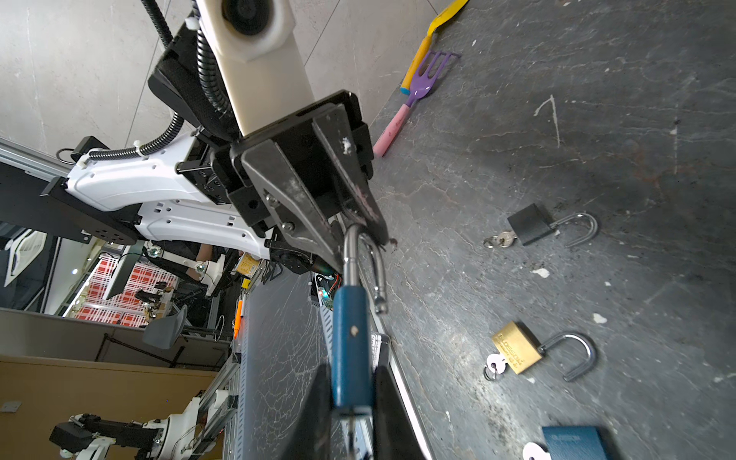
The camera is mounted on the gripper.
Tell me which of the spot at column 636, row 271 and the spot at column 300, row 67 sits nearer to the lens. Tell me briefly.
I'd say the spot at column 300, row 67.
The spot at column 423, row 182 vs the spot at column 616, row 227: how much deeper into the scene is the first, in centimeters? Tell me briefly.
Roughly 19.7 centimeters farther from the camera.
Depth of the spot at column 201, row 108 from the viewer, in centimeters? Tell me briefly.
Roughly 19.4 centimeters.
